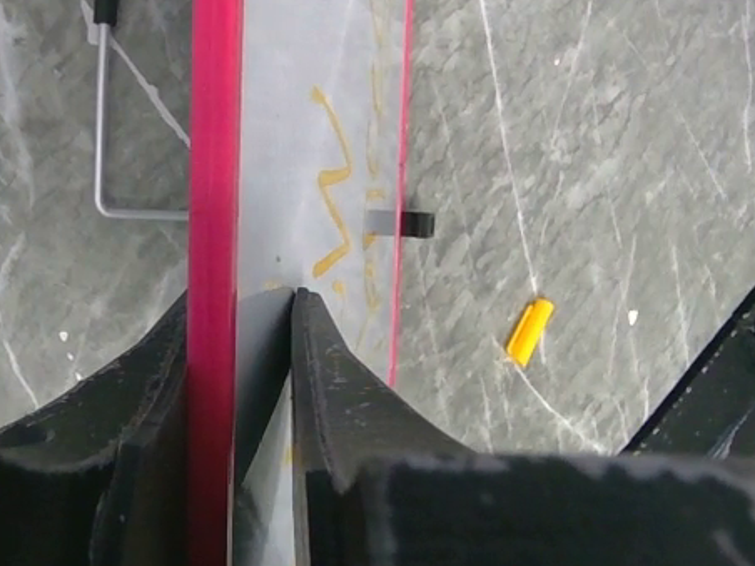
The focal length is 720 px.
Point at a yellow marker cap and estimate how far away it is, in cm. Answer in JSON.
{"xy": [523, 341], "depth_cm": 43.4}
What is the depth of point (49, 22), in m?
0.308
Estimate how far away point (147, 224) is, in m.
0.335
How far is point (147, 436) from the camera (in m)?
0.075
